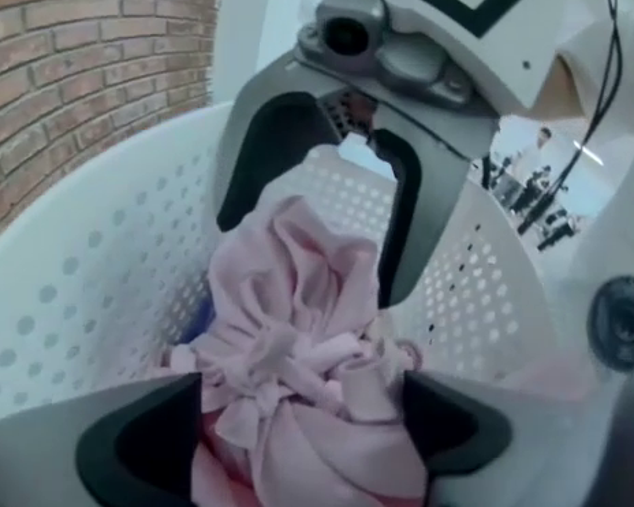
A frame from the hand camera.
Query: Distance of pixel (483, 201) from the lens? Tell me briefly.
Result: The camera is 184 millimeters from pixel (483, 201).
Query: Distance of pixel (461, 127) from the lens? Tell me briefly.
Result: The camera is 94 millimeters from pixel (461, 127).
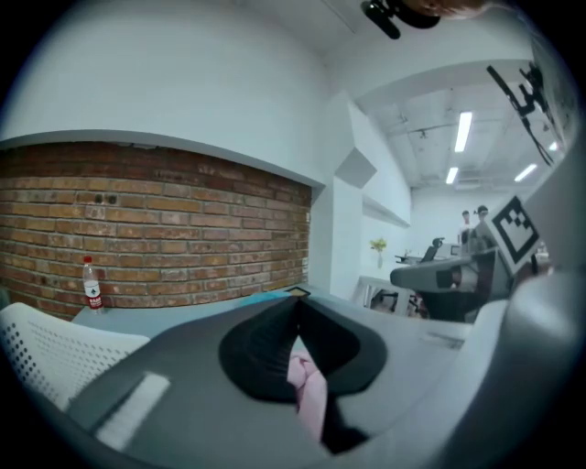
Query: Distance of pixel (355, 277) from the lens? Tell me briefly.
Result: The camera is 1021 millimeters from pixel (355, 277).
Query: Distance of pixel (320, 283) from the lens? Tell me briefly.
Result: The camera is 861 millimeters from pixel (320, 283).
